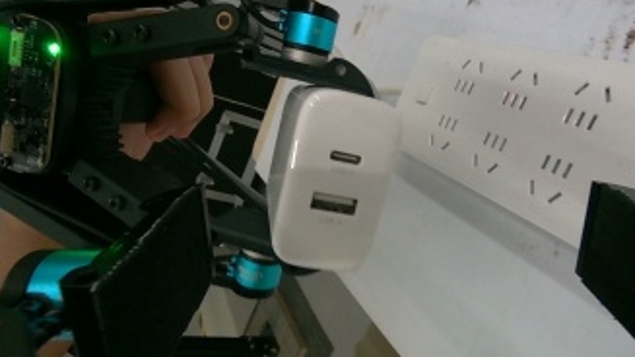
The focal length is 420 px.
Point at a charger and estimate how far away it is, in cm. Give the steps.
Pixel: (331, 177)
Edges: (308, 266), (349, 94)
Apparent size = √((349 − 308)² + (266 − 94)²) = 177 px
Actual size ≈ 4.7 cm
Depth = focal length × actual size / apparent size = 420 × 4.7 / 177 = 11.2 cm
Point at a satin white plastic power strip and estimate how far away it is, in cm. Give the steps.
Pixel: (560, 127)
Edges: (565, 240), (590, 61)
Apparent size = √((590 − 565)² + (240 − 61)²) = 181 px
Actual size ≈ 8.8 cm
Depth = focal length × actual size / apparent size = 420 × 8.8 / 181 = 20.4 cm
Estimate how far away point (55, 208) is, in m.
0.132
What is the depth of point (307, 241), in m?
0.112
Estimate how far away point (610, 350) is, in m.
0.195
